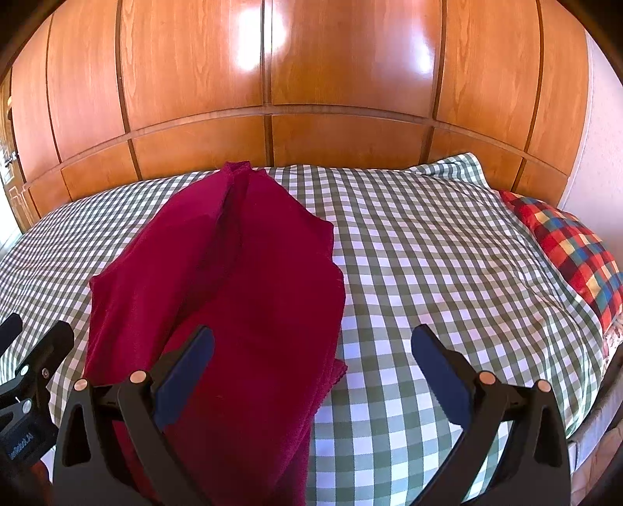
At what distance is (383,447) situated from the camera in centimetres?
13.2

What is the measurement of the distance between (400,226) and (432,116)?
32.9 centimetres

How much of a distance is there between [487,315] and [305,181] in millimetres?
367

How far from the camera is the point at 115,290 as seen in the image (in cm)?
19.7

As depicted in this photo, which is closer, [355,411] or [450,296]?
[355,411]

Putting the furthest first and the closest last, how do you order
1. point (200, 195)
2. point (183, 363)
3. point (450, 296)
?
point (200, 195), point (450, 296), point (183, 363)

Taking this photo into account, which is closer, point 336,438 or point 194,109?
point 336,438

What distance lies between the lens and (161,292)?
191 millimetres

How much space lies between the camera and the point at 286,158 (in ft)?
1.66

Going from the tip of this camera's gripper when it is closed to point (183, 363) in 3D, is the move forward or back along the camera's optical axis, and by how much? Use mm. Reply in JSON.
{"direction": "back", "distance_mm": 54}

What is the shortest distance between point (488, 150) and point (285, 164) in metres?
0.56

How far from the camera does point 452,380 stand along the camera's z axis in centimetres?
6.2

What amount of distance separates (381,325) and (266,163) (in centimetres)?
44.4

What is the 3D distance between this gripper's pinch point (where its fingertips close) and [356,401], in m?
0.10

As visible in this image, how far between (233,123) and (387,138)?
1.150ft

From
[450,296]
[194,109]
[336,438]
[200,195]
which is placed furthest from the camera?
[194,109]

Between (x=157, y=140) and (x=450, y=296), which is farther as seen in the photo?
(x=157, y=140)

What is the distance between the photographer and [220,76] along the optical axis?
36.9cm

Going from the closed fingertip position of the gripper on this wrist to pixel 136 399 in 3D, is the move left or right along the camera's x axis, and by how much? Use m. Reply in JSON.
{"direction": "left", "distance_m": 0.053}

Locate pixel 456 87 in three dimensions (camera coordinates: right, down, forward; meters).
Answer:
(0.343, -0.394, 0.357)

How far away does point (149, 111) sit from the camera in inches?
15.68

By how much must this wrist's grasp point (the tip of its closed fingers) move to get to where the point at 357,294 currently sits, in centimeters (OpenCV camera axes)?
(5.3, 0.3, 11.9)

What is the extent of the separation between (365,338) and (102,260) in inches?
15.64

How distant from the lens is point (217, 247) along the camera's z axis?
10.03 inches

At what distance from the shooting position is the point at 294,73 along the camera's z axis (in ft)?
1.22

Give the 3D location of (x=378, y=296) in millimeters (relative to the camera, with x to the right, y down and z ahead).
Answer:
(77, 41, 246)

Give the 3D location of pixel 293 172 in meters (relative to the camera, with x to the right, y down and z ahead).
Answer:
(-0.028, -0.172, 0.454)
